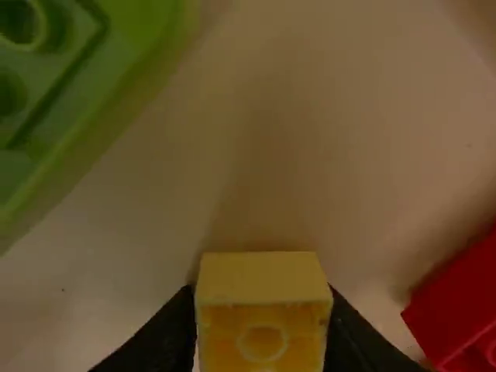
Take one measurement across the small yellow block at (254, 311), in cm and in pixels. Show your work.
Physical size ≈ 3.1 cm
Edge pixels: (196, 311), (330, 311)
Size in pixels = 330 − 196 = 134 px
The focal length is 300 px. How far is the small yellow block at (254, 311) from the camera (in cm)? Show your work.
Depth = focal length × physical size ÷ size in pixels = 300 × 3.1 ÷ 134 = 6.9 cm
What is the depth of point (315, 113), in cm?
7.8
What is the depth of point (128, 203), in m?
0.085
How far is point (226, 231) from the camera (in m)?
0.089
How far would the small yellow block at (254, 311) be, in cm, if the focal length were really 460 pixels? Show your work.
Depth = focal length × physical size ÷ size in pixels = 460 × 3.1 ÷ 134 = 10.6 cm
